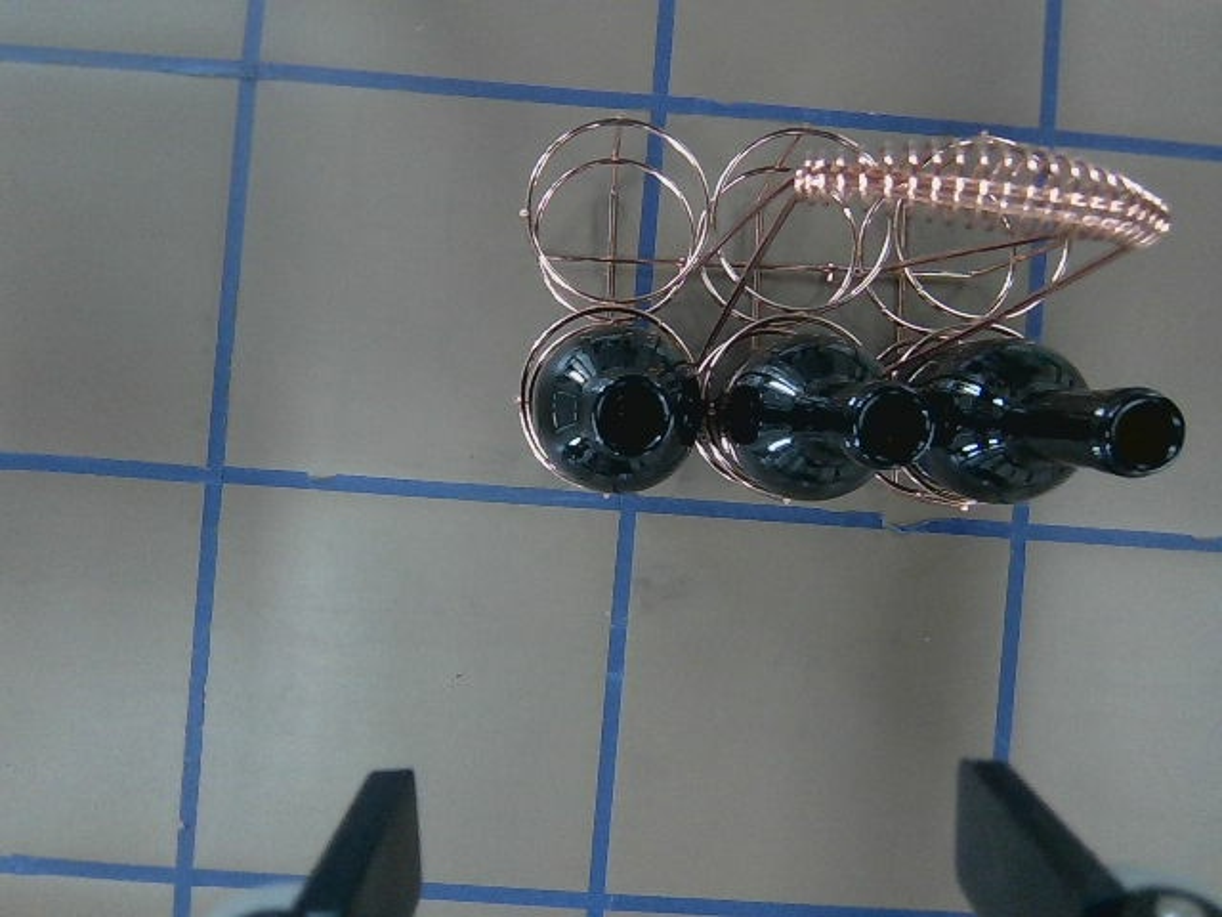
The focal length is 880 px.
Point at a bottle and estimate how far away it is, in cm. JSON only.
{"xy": [1020, 421], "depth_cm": 34.0}
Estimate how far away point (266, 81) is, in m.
0.516
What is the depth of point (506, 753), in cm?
52.5
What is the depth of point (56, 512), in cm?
51.3
